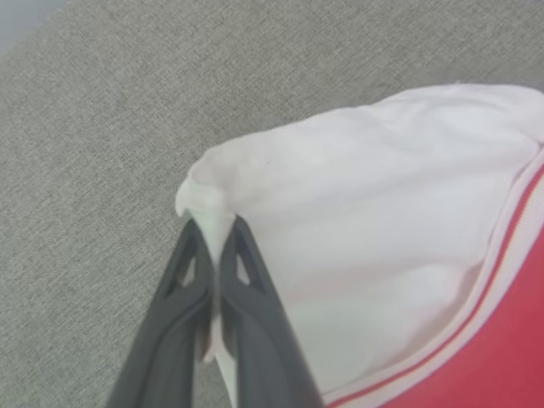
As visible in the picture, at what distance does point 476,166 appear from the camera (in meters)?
0.174

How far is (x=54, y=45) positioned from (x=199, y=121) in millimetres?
103

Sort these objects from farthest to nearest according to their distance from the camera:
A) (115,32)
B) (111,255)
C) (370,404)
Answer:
(115,32), (111,255), (370,404)

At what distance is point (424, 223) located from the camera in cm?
17.1

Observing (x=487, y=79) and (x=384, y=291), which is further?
(x=487, y=79)

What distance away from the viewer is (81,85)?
0.711 feet

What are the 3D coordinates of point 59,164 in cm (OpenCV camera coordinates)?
(-10.4, -2.0, 20.3)

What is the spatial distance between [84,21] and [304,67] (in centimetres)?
12.8

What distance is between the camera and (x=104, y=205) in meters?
0.195

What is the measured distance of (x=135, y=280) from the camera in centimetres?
18.5

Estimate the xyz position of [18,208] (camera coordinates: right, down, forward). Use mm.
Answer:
(-123, 2, 199)

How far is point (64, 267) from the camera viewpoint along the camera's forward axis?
7.42 inches

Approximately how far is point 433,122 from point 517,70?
59 millimetres

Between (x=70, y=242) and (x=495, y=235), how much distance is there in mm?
179

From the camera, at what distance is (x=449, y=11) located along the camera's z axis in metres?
0.208

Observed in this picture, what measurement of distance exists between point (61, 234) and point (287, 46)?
0.140 metres

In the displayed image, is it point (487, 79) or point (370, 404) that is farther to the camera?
point (487, 79)

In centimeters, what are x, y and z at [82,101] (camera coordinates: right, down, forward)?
(-9.7, -5.3, 21.3)

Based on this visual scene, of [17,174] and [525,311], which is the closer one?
[525,311]

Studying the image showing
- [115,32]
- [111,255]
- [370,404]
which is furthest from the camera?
[115,32]

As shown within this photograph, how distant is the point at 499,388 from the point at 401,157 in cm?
9.3

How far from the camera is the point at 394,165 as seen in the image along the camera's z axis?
17.0 cm

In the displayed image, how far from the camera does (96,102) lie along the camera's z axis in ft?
0.695
